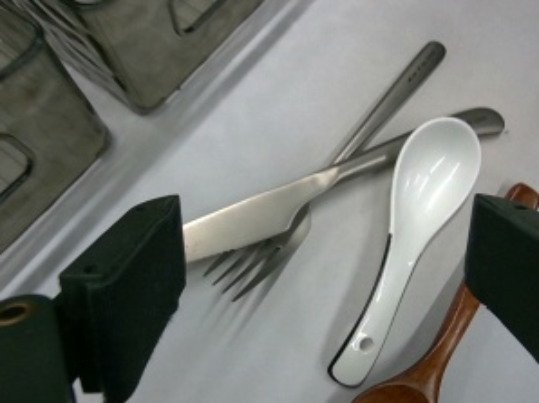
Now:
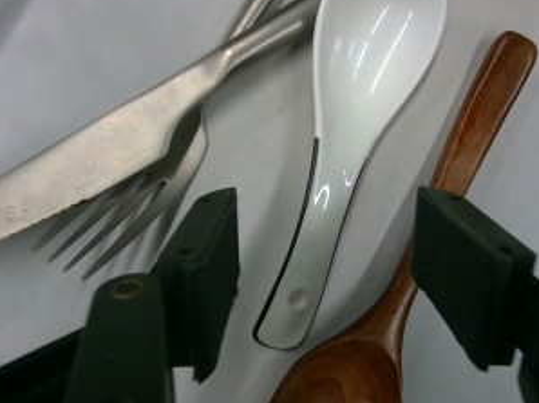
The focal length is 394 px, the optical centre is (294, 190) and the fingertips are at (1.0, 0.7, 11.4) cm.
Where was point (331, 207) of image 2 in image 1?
[396, 282]
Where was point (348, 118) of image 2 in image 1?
[411, 224]
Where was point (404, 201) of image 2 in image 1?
[443, 288]
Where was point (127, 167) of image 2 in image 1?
[263, 232]
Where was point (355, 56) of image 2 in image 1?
[419, 184]
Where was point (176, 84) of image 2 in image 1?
[300, 183]
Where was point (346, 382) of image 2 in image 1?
out of view
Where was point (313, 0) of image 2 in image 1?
[391, 146]
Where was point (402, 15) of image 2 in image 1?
[452, 163]
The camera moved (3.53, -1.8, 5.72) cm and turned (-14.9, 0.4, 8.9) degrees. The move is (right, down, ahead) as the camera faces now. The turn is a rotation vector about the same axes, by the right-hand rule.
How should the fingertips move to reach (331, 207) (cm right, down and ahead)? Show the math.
Same point in image 1: (396, 282)
Lens distortion: small
Corrected for the turn = (396, 282) rotated by (14.9, -0.4, -8.9) degrees = (396, 162)
Disparity in x = 396 - 331 = 65 px
Pixels from centre = 396 - 294 = 102 px
Depth = (focal length × move right - pixels from centre × move ahead) / disparity = (394 × 3.53 - 102 × 5.72) / 65 = (1390.82 - 583.44) / 65 = 807.38 / 65 = 12.4 cm
Right of the camera = (x - centre x) × depth / focal length = (331 - 294) × 12.4 / 394 = 1.2 cm
Down from the camera = (y - centre y) × depth / focal length = (207 - 190) × 12.4 / 394 = 0.5 cm
From the fingertips = (right, down, depth) - fingertips = (1.2, 0.5, 12.4) - (1.0, 0.7, 11.4) = (0.2, -0.2, 1.0) cm
Would closing now pinch that exact spot? maybe
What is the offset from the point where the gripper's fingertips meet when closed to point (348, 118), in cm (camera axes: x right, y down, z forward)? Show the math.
Same point in image 1: (411, 224)
Lens distortion: small
Corrected for the turn = (411, 224) rotated by (14.9, -0.4, -8.9) degrees = (406, 102)
Disparity in x = 406 - 348 = 58 px
Pixels from centre = 406 - 294 = 112 px
Depth = (focal length × move right - pixels from centre × move ahead) / disparity = (394 × 3.53 - 112 × 5.72) / 58 = (1390.82 - 640.64) / 58 = 750.18 / 58 = 12.9 cm
Right of the camera = (x - centre x) × depth / focal length = (348 - 294) × 12.9 / 394 = 1.8 cm
Down from the camera = (y - centre y) × depth / focal length = (118 - 190) × 12.9 / 394 = -2.4 cm
From the fingertips = (right, down, depth) - fingertips = (1.8, -2.4, 12.9) - (1.0, 0.7, 11.4) = (0.8, -3.1, 1.5) cm
Would closing now pinch that exact spot? no
